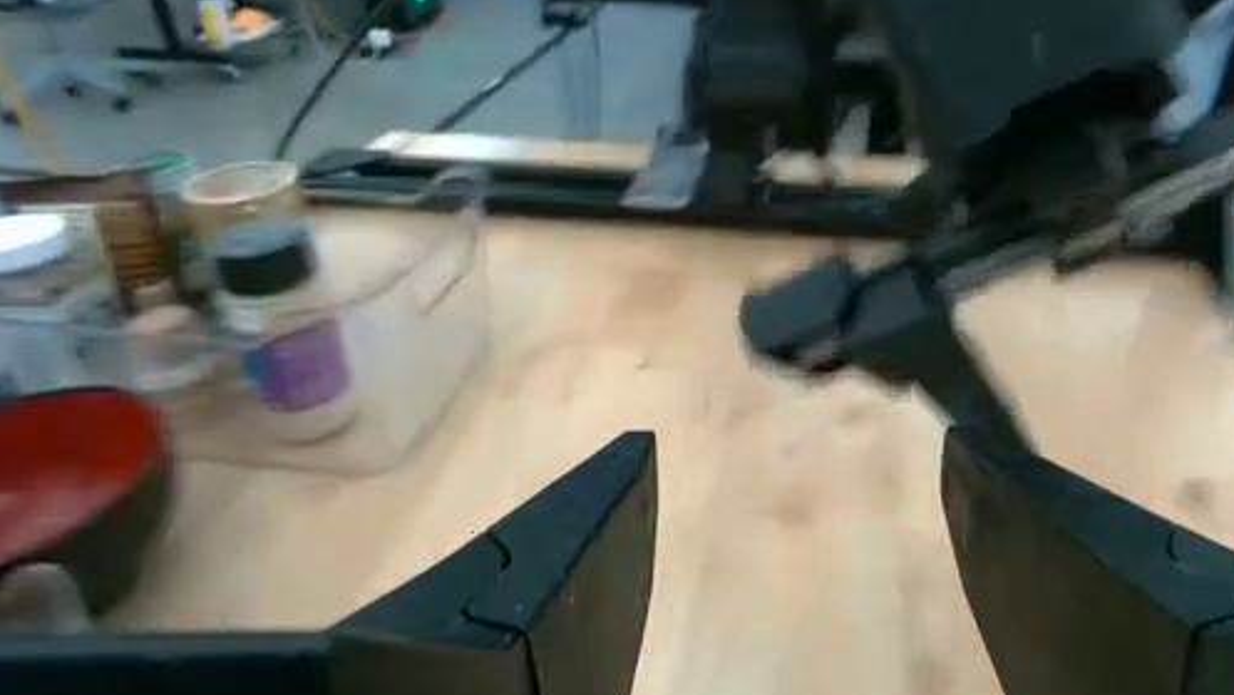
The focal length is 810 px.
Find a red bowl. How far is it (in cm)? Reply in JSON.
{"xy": [43, 467], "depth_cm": 35.1}
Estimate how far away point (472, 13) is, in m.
4.83
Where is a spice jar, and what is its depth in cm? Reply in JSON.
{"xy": [274, 301], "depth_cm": 38.2}
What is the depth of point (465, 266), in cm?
44.9
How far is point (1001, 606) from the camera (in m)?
0.09
